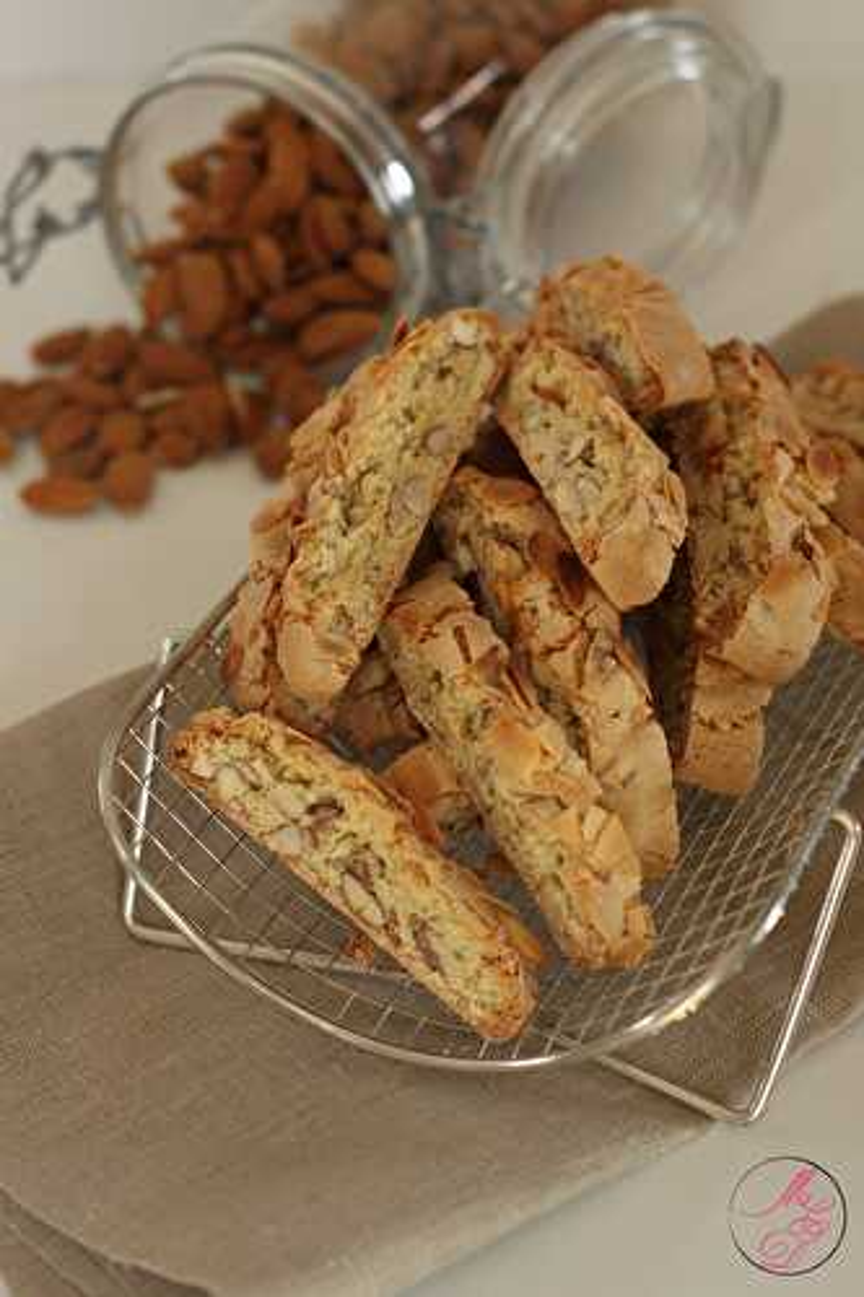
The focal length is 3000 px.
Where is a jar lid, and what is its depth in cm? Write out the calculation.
Pixel: (626, 154)
Edges: (481, 255), (758, 60)
Size in the image = sqrt((758 - 481)**2 + (255 - 60)**2) = 339 px
True size ~ 9.5 cm
Depth = focal length * true size / size in the image = 3000 * 9.5 / 339 = 84.1 cm
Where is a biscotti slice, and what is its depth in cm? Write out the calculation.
Pixel: (377, 499)
Edges: (284, 706), (465, 312)
Size in the image = sqrt((465 - 284)**2 + (706 - 312)**2) = 434 px
True size ~ 9.1 cm
Depth = focal length * true size / size in the image = 3000 * 9.1 / 434 = 62.9 cm
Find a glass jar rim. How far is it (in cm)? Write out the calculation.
Pixel: (330, 118)
Edges: (136, 97), (432, 195)
Size in the image = sqrt((432 - 136)**2 + (195 - 97)**2) = 312 px
True size ~ 8.3 cm
Depth = focal length * true size / size in the image = 3000 * 8.3 / 312 = 79.8 cm
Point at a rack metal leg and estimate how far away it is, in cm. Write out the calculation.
Pixel: (792, 1007)
Edges: (701, 1111), (860, 823)
Size in the image = sqrt((860 - 701)**2 + (1111 - 823)**2) = 329 px
True size ~ 6.8 cm
Depth = focal length * true size / size in the image = 3000 * 6.8 / 329 = 62.0 cm
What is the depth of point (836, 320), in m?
0.760
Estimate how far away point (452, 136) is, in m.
0.844
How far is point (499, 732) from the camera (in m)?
0.605
